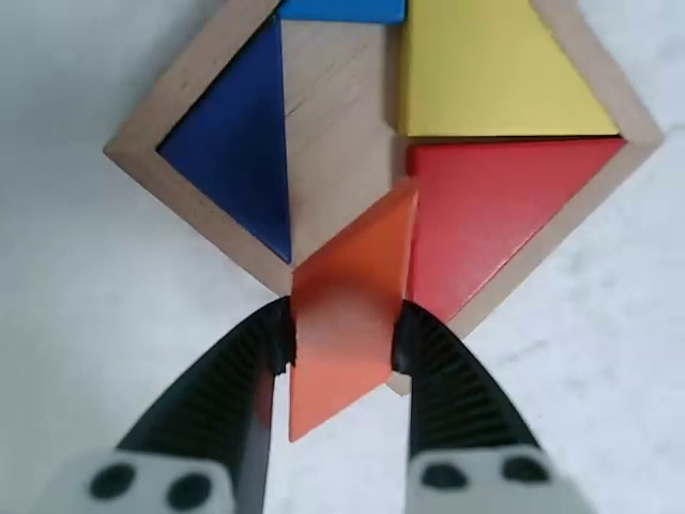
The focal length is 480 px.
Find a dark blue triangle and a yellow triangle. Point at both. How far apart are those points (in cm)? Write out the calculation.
Dark blue triangle: at (227, 145), depth ≈ 14.1 cm
Yellow triangle: at (486, 72), depth ≈ 14.2 cm
Difference in the image plane ≈ 7.9 cm
Depth difference = 14.2 - 14.1 = 0.1 cm
Total distance = sqrt(difference in the image plane^2 + depth difference^2) = sqrt(7.9^2 + 0.1^2) = 7.9 cm
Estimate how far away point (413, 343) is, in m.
0.116
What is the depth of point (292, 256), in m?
0.155
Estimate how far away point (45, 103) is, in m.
0.135
